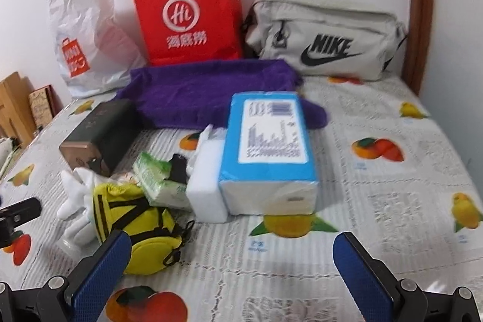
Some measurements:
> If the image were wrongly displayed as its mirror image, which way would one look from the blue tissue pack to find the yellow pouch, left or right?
right
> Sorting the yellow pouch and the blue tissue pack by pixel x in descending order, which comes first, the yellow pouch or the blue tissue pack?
the blue tissue pack
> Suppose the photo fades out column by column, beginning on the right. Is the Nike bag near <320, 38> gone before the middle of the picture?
yes
